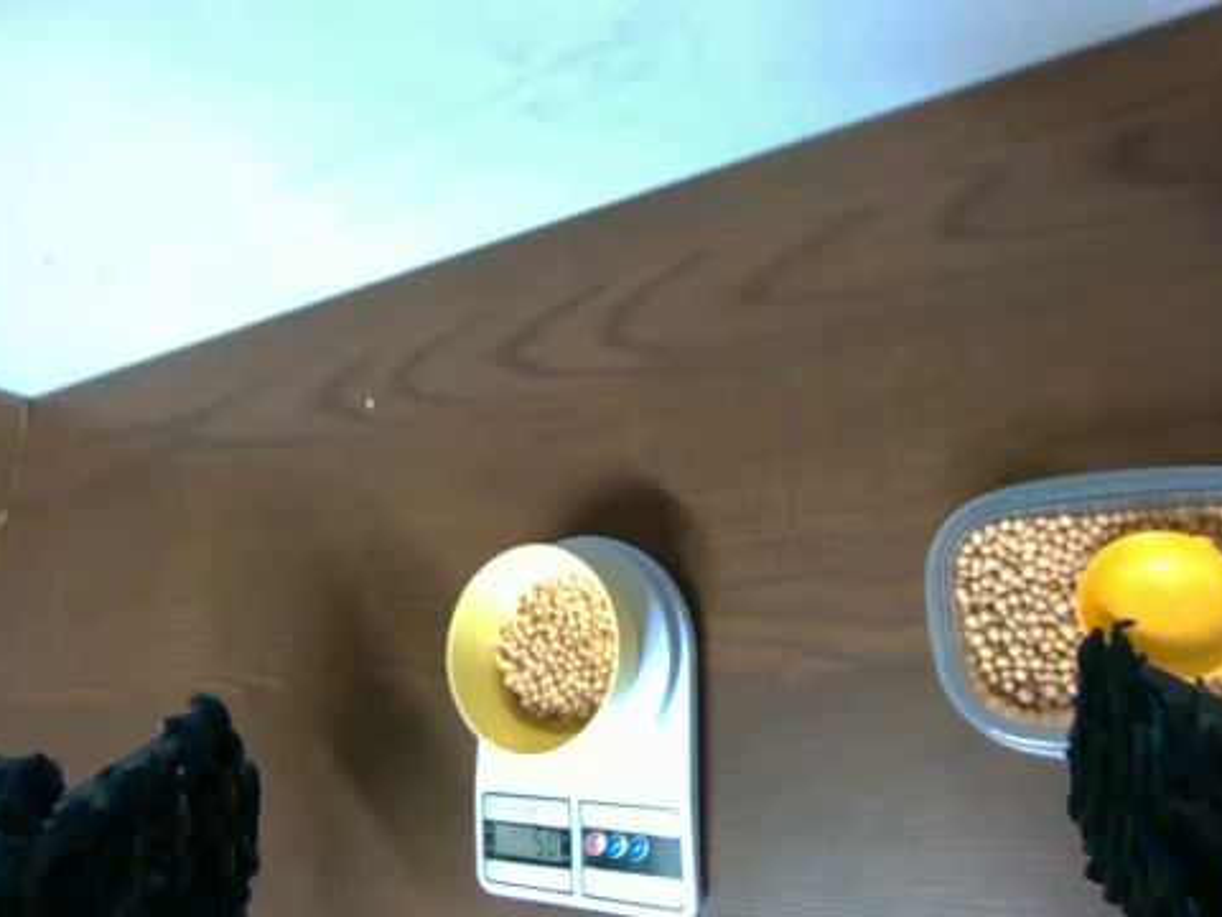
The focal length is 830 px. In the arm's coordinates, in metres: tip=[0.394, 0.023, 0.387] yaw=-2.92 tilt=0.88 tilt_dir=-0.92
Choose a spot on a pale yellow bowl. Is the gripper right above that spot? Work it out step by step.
Pale yellow bowl: pixel (528, 564)
Spot straight below the gripper: (982, 755)
Gap right in the picture: about -0.234 m
Gap up in the picture: about 0.108 m
Picture right, in the arm's axes = (cos(yaw), sin(yaw)) = (cos(-2.92), sin(-2.92)) = (-0.976, -0.220)
Picture up, in the arm's axes = (-sin(yaw), cos(yaw)) = (0.220, -0.976)
Move = gap right * picture right + gap up * picture up = -0.234 * (-0.976, -0.220) + 0.108 * (0.220, -0.976) = (0.252, -0.054) m
Target = tip + move = (0.394, 0.023) + (0.252, -0.054) = (0.646, -0.031) m
Length of the move = sqrt(0.252^2 + (-0.054)^2) = 0.258 m
Lined up (within 0.02 m)? 0.258 >= 0.02, so no
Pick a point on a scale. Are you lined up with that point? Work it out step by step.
Scale: pixel (584, 811)
Spot straight below the gripper: (982, 755)
Gap right in the picture: about -0.227 m
Gap up in the picture: about -0.032 m
Picture right, in the arm's axes = (cos(yaw), sin(yaw)) = (cos(-2.92), sin(-2.92)) = (-0.976, -0.220)
Picture up, in the arm's axes = (-sin(yaw), cos(yaw)) = (0.220, -0.976)
Move = gap right * picture right + gap up * picture up = -0.227 * (-0.976, -0.220) + (-0.032) * (0.220, -0.976) = (0.215, 0.081) m
Target = tip + move = (0.394, 0.023) + (0.215, 0.081) = (0.609, 0.104) m
Length of the move = sqrt(0.215^2 + 0.081^2) = 0.230 m
Lined up (within 0.02 m)? 0.230 >= 0.02, so no
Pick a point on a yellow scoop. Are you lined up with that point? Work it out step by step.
Yellow scoop: pixel (1162, 584)
Spot straight below the gripper: (982, 755)
Gap right in the picture: about 0.087 m
Gap up in the picture: about 0.069 m
Picture right, in the arm's axes = (cos(yaw), sin(yaw)) = (cos(-2.92), sin(-2.92)) = (-0.976, -0.220)
Picture up, in the arm's axes = (-sin(yaw), cos(yaw)) = (0.220, -0.976)
Move = gap right * picture right + gap up * picture up = 0.087 * (-0.976, -0.220) + 0.069 * (0.220, -0.976) = (-0.070, -0.086) m
Target = tip + move = (0.394, 0.023) + (-0.070, -0.086) = (0.324, -0.063) m
Length of the move = sqrt((-0.070)^2 + (-0.086)^2) = 0.111 m
Lined up (within 0.02 m)? 0.111 >= 0.02, so no
